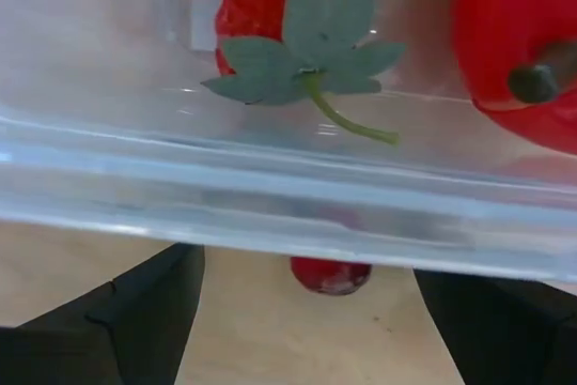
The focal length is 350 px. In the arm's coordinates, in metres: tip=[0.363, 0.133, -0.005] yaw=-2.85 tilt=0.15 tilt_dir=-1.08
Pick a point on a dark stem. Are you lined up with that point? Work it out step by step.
Dark stem: pixel (544, 74)
Spot straight below the gripper: (319, 250)
Gap right in the image ~ 0.033 m
Gap up in the image ~ 0.048 m
Image right, in the arm's axes = (cos(yaw), sin(yaw)) = (cos(-2.85), sin(-2.85)) = (-0.958, -0.287)
Image up, in the arm's axes = (-sin(yaw), cos(yaw)) = (0.287, -0.958)
Move = gap right * image right + gap up * image up = 0.033 * (-0.958, -0.287) + 0.048 * (0.287, -0.958) = (-0.018, -0.055) m
Goal = tip + move = (0.363, 0.133) + (-0.018, -0.055) = (0.345, 0.078) m
Length of the move = sqrt((-0.018)**2 + (-0.055)**2) = 0.058 m
Lined up (within 0.02 m)? 0.058 >= 0.02, so no
